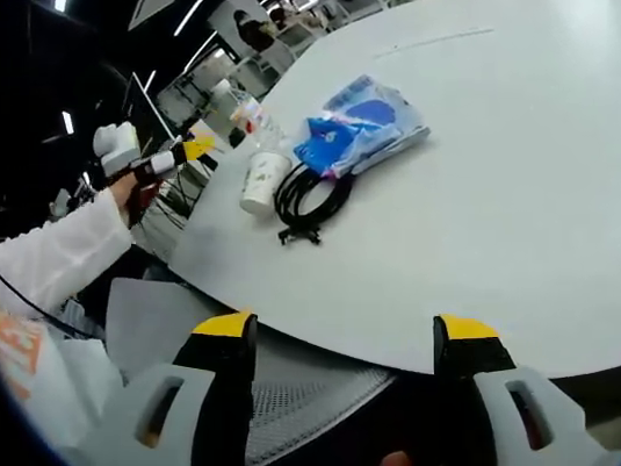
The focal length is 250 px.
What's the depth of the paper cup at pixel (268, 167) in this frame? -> Close to 333 mm.
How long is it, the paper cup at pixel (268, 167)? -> around 92 mm
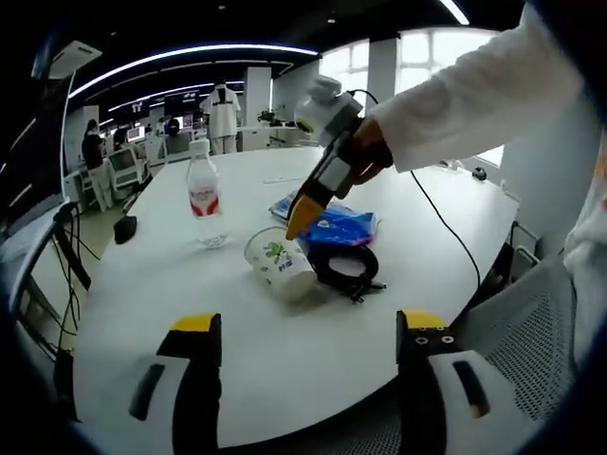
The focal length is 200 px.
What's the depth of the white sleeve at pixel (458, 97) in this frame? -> Close to 134 mm.
